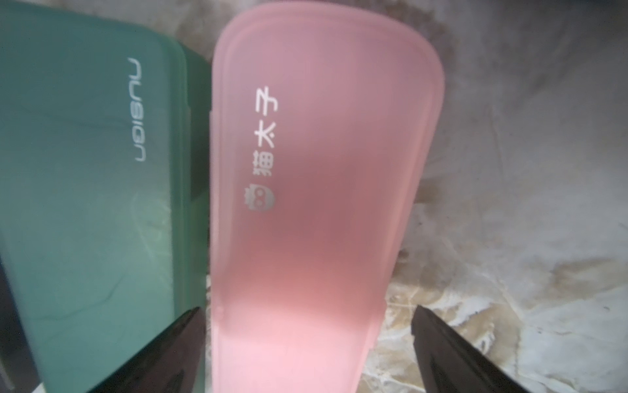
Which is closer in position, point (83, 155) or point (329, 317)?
point (83, 155)

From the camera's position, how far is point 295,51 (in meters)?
0.07

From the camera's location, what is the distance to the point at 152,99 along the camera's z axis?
0.07 meters

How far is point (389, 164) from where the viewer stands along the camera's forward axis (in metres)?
0.07

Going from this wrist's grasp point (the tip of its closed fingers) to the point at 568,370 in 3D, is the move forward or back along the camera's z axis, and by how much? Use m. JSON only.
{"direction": "forward", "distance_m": 0.029}

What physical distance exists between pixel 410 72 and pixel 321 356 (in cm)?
11.4

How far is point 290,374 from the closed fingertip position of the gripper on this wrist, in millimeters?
35

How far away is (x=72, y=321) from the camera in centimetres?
9.4

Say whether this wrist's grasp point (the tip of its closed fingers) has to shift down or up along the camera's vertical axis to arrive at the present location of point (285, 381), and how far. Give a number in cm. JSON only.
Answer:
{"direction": "down", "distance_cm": 3.5}

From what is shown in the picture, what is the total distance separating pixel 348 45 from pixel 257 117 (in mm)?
34

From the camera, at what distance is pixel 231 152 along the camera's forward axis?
74mm

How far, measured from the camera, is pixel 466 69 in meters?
0.08

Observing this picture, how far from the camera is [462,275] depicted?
10.9cm

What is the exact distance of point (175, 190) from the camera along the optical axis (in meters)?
0.07

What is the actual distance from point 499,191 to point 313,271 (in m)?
0.09

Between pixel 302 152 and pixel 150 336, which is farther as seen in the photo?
pixel 150 336

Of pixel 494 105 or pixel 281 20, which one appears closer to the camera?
pixel 281 20

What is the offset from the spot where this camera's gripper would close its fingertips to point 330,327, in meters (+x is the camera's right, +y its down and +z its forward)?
(0.009, 0.004, 0.003)

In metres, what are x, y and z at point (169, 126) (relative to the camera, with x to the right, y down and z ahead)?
(-0.043, -0.020, 0.068)

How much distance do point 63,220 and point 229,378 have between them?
0.315 ft

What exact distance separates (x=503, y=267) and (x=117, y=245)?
0.17 meters

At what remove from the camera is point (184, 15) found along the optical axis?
0.262 feet

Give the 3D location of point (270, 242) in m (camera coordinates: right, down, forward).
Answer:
(-0.015, 0.017, 0.084)

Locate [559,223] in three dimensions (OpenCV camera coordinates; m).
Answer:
(0.112, 0.012, 0.098)

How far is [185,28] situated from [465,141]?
0.379 feet
